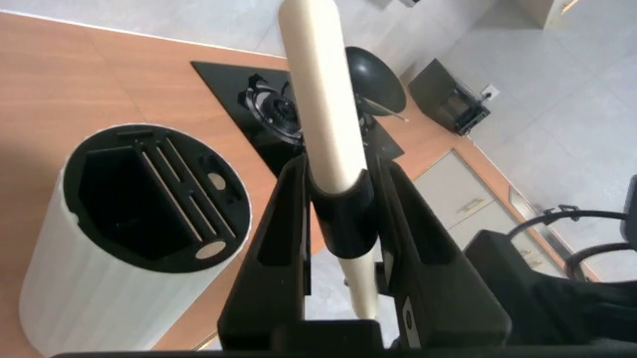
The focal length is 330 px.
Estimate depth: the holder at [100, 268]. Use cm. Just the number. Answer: 18.1
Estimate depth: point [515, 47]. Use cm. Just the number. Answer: 162.2
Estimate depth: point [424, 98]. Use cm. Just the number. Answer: 164.1
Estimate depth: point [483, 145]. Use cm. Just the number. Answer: 177.6
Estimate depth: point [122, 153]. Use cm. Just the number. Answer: 23.3
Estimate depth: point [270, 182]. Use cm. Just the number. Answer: 63.0
